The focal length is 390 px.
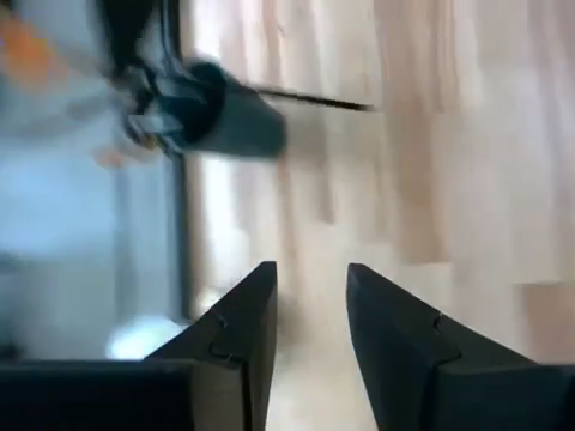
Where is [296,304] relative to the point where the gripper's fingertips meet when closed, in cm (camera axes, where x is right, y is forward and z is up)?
(0.0, 26.7, -6.7)

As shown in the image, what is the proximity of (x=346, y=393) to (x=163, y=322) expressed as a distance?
0.172 m

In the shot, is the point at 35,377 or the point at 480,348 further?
the point at 480,348

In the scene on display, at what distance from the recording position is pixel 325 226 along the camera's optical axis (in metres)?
0.365

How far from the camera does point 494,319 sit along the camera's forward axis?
0.285 metres

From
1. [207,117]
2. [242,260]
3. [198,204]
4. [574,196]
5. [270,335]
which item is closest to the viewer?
[270,335]

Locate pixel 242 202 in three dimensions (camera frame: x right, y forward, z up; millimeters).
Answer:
(-49, 420, 14)

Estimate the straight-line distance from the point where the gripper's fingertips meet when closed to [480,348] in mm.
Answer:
53

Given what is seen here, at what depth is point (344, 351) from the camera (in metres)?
0.346

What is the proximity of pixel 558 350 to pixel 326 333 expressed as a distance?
0.580 ft

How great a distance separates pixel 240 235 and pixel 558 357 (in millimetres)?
293

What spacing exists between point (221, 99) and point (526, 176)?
0.826ft

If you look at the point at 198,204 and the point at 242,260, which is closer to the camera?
the point at 242,260

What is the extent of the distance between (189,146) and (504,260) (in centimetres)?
25.7

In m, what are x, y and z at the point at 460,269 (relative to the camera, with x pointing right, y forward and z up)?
(0.133, 0.299, -0.042)

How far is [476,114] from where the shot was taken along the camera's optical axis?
301 mm

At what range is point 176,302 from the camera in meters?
0.443

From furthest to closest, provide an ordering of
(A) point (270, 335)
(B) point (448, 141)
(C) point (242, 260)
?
(C) point (242, 260), (B) point (448, 141), (A) point (270, 335)

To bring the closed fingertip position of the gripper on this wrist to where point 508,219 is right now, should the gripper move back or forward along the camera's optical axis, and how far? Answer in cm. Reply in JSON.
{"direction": "forward", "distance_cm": 17.4}

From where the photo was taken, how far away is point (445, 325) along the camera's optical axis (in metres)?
0.070

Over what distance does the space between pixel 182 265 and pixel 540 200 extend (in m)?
0.353

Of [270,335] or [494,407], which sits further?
[270,335]

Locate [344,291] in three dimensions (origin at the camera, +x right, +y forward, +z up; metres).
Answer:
(0.051, 0.350, -0.069)

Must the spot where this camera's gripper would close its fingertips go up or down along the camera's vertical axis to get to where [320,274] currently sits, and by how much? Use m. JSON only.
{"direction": "down", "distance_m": 0.035}

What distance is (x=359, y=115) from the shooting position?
1.158 feet

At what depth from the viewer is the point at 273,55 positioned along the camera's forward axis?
41.1 centimetres

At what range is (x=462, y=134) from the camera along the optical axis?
305mm
